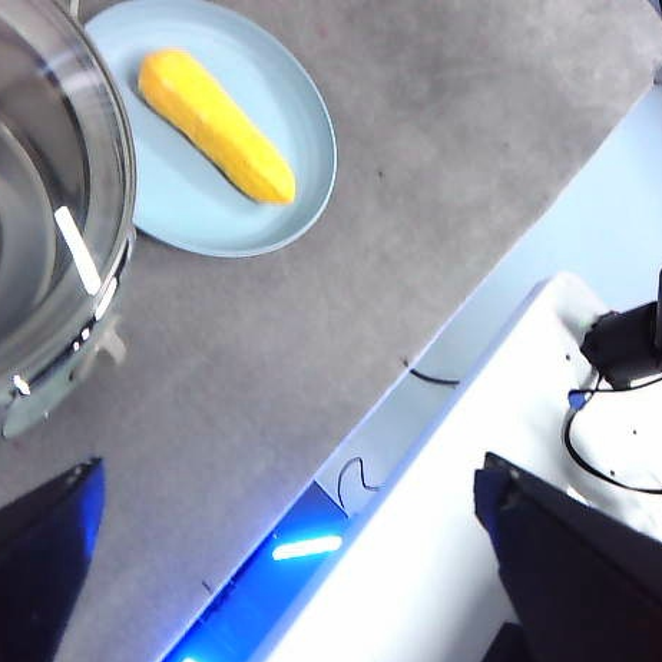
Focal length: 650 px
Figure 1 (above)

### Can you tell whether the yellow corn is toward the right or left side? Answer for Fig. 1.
Left

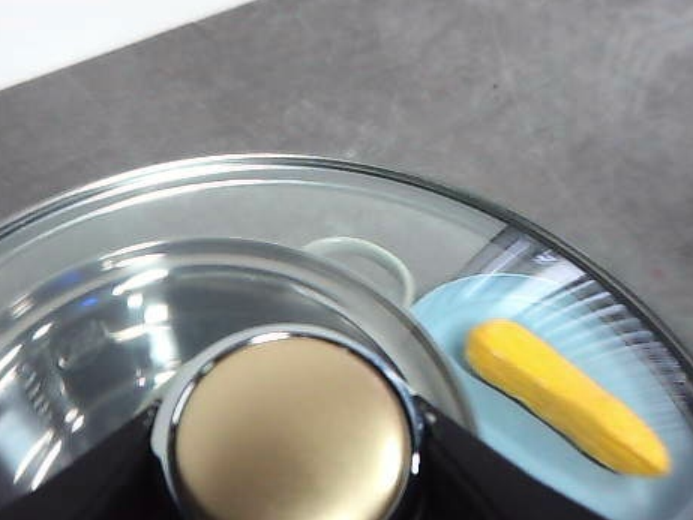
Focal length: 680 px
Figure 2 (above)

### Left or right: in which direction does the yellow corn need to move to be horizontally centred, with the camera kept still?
Left

